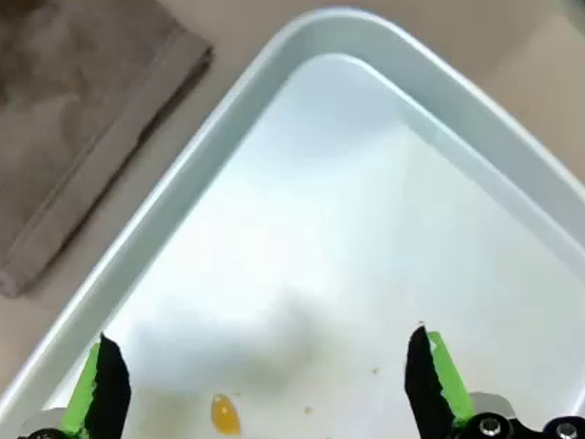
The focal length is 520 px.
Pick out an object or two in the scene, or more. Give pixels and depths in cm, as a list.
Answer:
- metal tray (432,208): 27.5 cm

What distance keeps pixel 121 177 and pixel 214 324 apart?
3.29 inches

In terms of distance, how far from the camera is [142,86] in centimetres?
23.8

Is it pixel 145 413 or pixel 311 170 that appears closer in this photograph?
pixel 145 413

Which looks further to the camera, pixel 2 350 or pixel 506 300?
pixel 506 300

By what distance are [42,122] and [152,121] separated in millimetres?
54

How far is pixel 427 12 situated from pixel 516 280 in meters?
0.17

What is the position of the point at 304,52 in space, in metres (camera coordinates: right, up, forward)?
(0.007, 0.085, 0.260)

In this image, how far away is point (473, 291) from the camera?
275mm

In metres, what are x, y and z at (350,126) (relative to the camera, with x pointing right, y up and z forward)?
(0.031, 0.048, 0.269)

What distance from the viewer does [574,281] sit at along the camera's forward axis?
292mm

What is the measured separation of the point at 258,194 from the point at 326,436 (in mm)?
126

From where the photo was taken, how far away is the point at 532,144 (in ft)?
0.88

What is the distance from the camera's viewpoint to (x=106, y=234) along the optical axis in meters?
0.24

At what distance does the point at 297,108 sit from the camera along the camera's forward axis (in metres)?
0.26

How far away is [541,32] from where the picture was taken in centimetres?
31.3

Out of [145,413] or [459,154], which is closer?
[145,413]

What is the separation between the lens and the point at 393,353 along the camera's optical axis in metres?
0.26
